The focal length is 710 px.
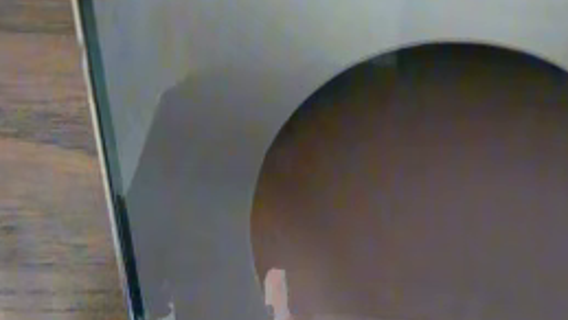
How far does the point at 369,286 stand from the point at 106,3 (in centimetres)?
4.1

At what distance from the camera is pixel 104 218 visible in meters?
0.096

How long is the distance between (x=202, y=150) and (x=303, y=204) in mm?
12

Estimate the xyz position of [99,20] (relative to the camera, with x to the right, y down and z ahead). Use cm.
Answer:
(-1.8, -1.4, 7.9)

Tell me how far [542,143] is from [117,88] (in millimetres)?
45

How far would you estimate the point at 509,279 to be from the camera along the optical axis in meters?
0.077

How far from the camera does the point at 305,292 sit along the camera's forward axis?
84 mm

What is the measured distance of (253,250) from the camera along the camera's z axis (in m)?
0.084

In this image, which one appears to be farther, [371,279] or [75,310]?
[75,310]

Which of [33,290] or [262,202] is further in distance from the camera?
[33,290]

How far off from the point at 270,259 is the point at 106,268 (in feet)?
0.086

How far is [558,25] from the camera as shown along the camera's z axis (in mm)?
67

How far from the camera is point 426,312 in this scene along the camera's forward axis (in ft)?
0.266

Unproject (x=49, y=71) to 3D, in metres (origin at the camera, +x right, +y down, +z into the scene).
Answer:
(-0.026, -0.010, 0.091)

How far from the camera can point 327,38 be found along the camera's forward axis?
0.073 m

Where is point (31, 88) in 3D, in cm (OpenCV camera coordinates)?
(-2.9, -0.8, 9.2)

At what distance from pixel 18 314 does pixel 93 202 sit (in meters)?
0.021

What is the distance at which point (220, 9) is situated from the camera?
0.247 feet

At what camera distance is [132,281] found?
3.50 inches
